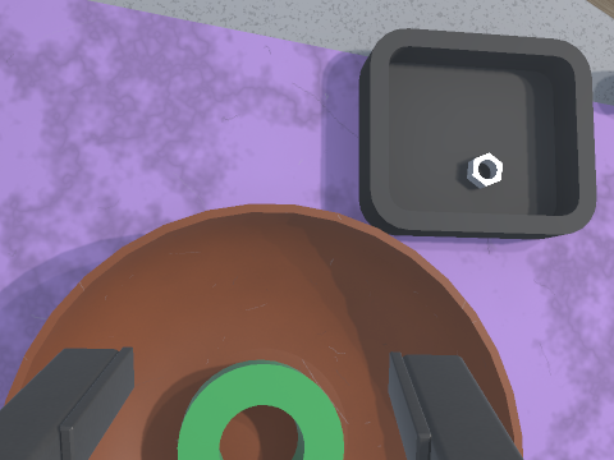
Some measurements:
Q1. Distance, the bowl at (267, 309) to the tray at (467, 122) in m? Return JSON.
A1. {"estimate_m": 0.122}

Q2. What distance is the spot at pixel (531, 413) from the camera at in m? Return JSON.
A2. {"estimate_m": 0.279}

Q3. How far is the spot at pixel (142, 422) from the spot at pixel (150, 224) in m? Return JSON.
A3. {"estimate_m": 0.079}

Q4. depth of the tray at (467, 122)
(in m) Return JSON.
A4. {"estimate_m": 0.287}

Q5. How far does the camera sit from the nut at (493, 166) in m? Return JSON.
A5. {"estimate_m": 0.282}

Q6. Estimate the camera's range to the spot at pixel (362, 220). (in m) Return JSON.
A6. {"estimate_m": 0.278}

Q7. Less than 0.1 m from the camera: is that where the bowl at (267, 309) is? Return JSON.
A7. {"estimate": false}

